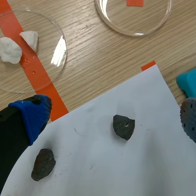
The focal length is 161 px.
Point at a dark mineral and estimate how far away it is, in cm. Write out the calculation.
Pixel: (124, 126)
Opposite edges: (112, 124), (133, 131)
Apparent span = sqrt((133 - 112)^2 + (131 - 124)^2) = 22 px
True span ≈ 2.3 cm
Depth = focal length * true span / apparent span = 161 * 2.3 / 22 = 16.8 cm
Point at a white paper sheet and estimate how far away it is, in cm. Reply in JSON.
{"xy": [129, 171], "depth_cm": 17.5}
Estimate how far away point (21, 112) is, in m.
0.08
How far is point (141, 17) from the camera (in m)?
0.19
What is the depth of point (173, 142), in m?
0.18
